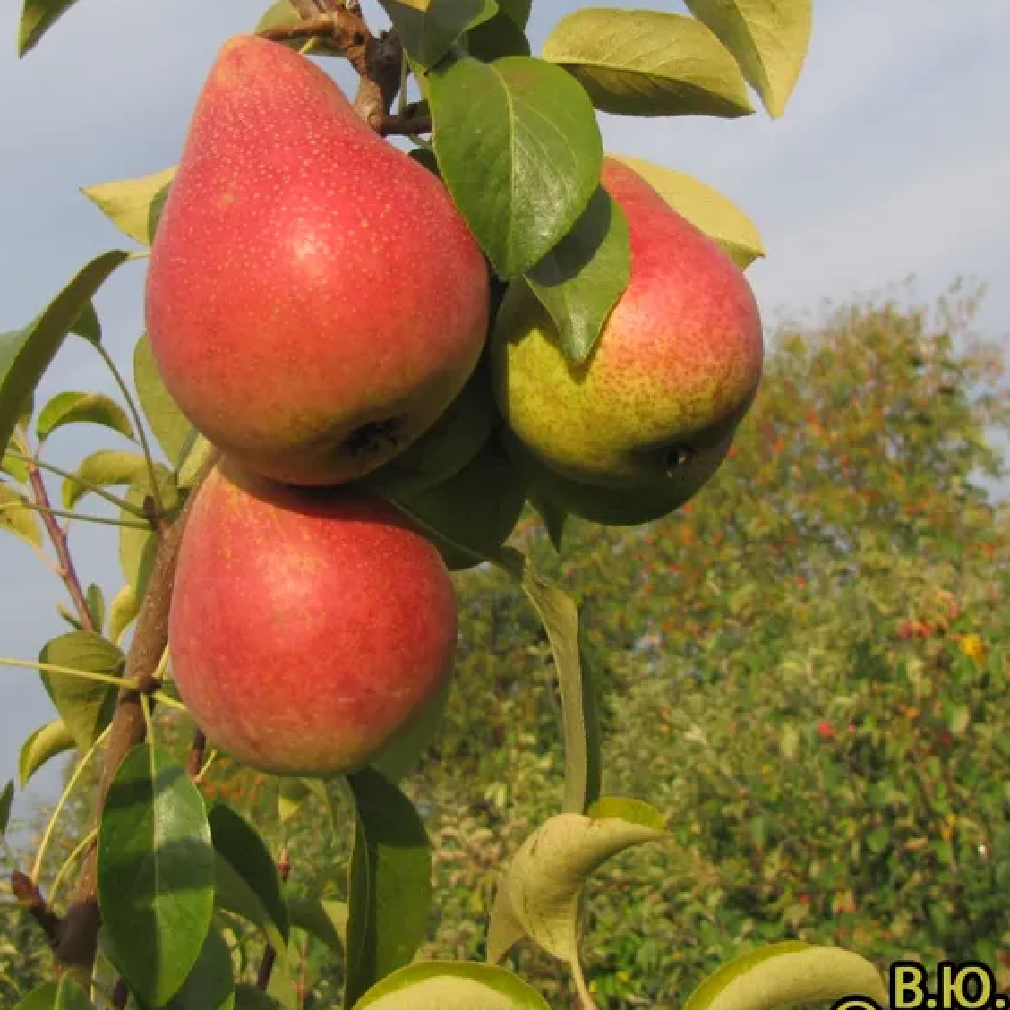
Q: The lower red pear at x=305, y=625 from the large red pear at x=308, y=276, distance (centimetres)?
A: 7.4 cm
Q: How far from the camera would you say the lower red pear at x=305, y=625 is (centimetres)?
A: 36.6 cm
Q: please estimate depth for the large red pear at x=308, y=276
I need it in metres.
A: 0.346 m
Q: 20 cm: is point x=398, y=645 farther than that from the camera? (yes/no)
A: yes
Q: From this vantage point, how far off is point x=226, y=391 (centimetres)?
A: 34.8 cm
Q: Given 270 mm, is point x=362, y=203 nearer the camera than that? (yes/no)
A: no
